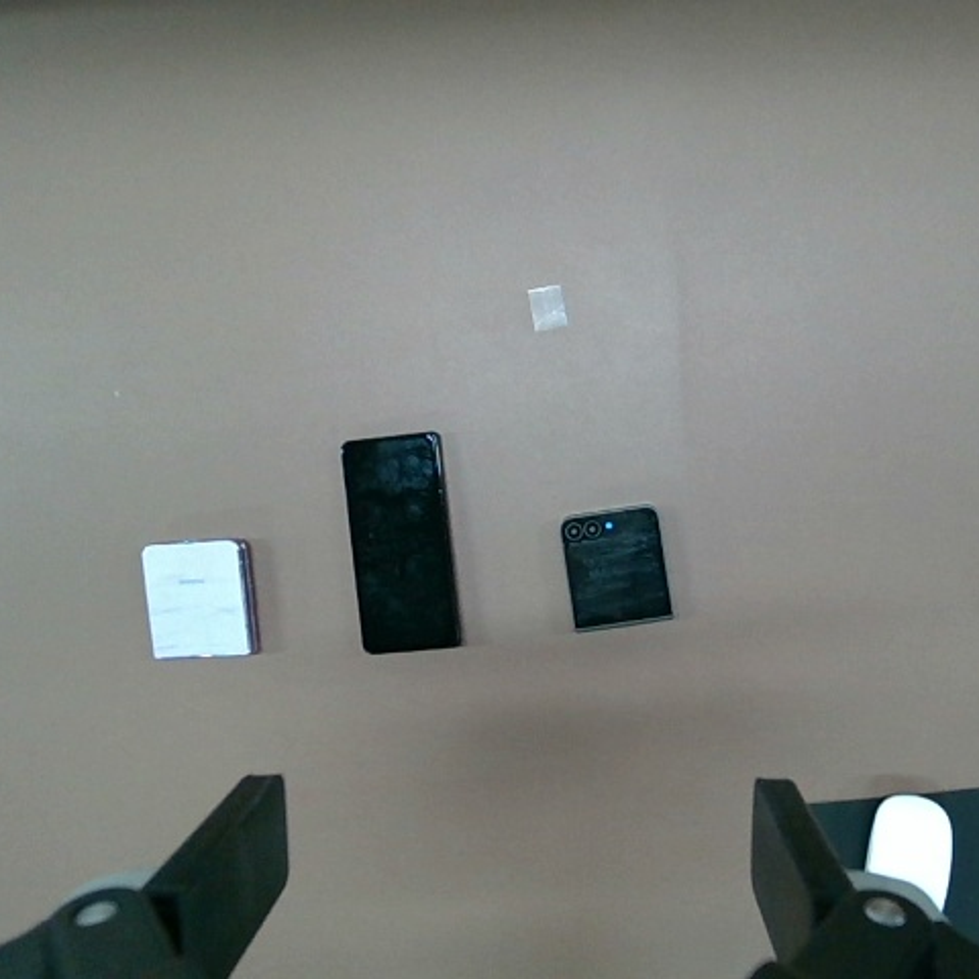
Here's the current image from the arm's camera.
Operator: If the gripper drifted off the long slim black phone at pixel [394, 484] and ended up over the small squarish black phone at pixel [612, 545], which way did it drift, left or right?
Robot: Right
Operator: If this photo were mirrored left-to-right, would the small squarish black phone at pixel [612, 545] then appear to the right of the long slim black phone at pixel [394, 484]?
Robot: No
